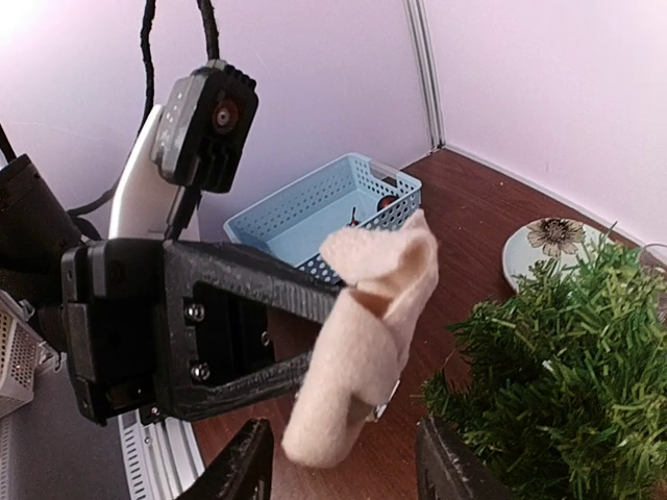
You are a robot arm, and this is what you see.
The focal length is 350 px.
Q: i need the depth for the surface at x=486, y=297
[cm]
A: 45.8cm
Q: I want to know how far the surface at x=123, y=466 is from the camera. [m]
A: 0.372m
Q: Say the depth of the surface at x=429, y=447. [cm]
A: 7.5cm
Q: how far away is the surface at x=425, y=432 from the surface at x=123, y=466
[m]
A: 0.512m
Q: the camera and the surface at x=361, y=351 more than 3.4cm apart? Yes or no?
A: yes
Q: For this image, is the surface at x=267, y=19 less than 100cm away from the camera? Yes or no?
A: yes
